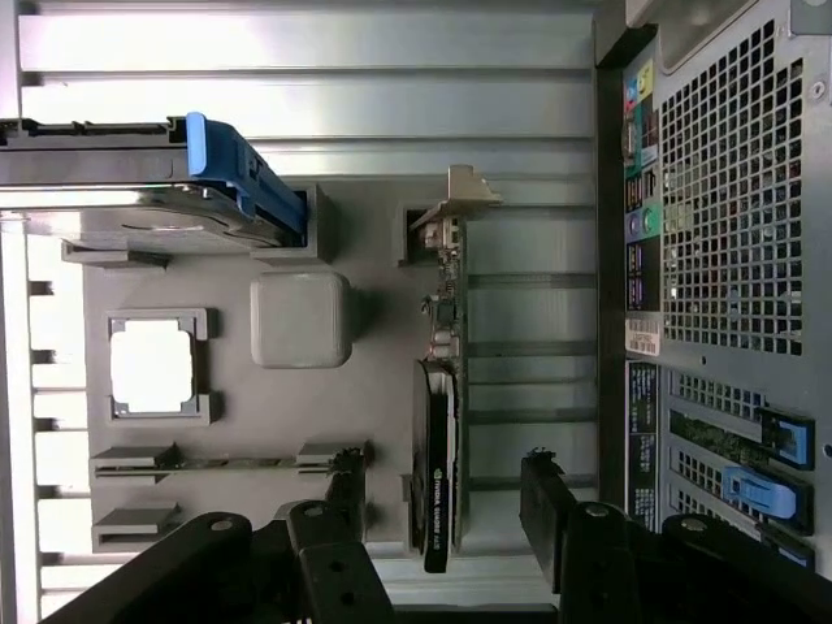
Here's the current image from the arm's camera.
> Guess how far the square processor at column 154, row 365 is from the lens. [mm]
approx. 274 mm
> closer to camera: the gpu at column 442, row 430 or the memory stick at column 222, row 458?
the gpu
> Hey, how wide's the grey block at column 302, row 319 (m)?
approx. 0.028 m
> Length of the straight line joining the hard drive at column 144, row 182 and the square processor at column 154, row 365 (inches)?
approx. 6.4 in
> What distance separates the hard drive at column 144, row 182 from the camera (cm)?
approx. 14.0 cm
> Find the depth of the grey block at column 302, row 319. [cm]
approx. 15.1 cm
